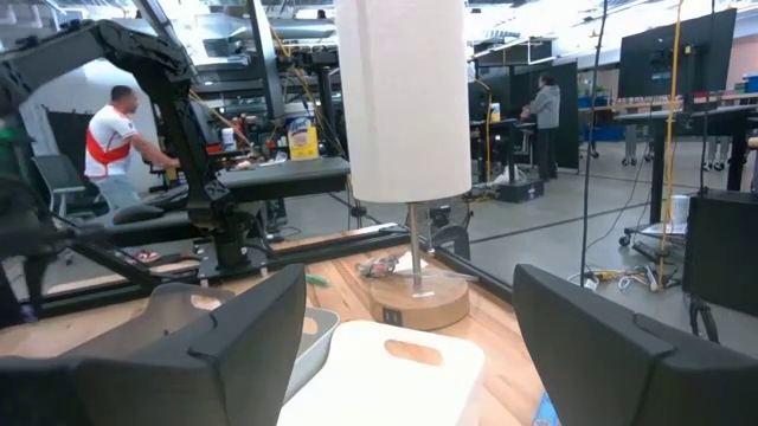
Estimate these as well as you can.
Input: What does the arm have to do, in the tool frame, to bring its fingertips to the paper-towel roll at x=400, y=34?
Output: 1.5 centimetres to the right / 9.2 centimetres up / 33.1 centimetres forward
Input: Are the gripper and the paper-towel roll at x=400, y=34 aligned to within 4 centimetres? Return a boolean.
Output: false
